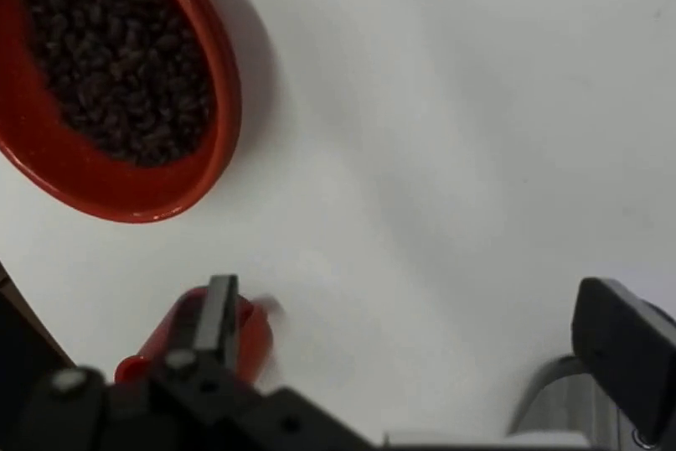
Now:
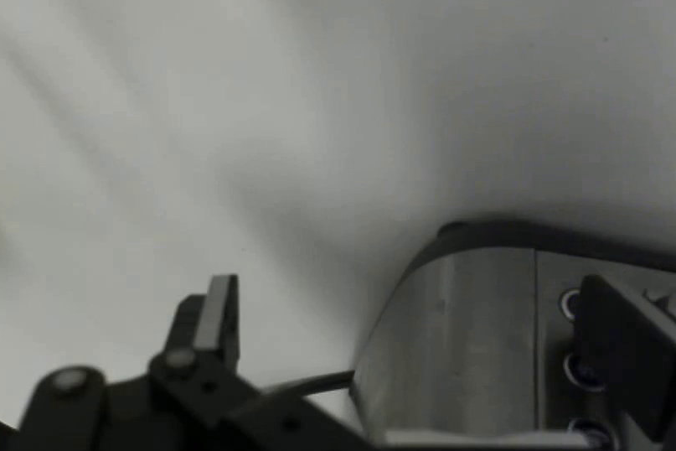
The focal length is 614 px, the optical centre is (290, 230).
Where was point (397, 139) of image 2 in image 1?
[528, 339]
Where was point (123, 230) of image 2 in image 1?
[362, 379]
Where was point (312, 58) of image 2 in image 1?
[482, 301]
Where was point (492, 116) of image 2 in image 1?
hidden
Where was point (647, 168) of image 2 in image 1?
hidden
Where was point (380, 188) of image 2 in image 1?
[519, 362]
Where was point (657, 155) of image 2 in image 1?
hidden
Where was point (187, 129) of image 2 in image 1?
[411, 329]
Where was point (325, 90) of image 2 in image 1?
[489, 315]
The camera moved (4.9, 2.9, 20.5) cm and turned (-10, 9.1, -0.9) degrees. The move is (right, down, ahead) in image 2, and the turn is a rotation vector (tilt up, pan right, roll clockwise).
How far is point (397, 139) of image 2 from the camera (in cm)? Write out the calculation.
Match in image 1: (528, 339)
Lens distortion: small
Without the rotation = (528, 339) rotated by (10, -9.1, 0.9) degrees = (418, 231)
Parallax in y = 231 − 139 = 92 px
Pixels from centre = 231 − 230 = 1 px
Depth = (focal length × move down − pixels from centre × move ahead) ÷ parallax = (614 × 2.9 − 1 × 20.5) ÷ 92 = (1780.6 − 20.5) ÷ 92 = 1760.1 ÷ 92 = 19.1 cm
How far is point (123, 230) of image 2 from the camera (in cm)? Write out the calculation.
Match in image 1: (362, 379)
Lens distortion: small
Without the rotation = (362, 379) rotated by (10, -9.1, 0.9) degrees = (262, 269)
Parallax in x = 262 − 123 = 139 px
Pixels from centre = 262 − 290 = -28 px
Depth = (focal length × move right − pixels from centre × move ahead) ÷ parallax = (614 × 4.9 − (-28) × 20.5) ÷ 139 = (3008.6 − (-574)) ÷ 139 = 3582.6 ÷ 139 = 25.8 cm
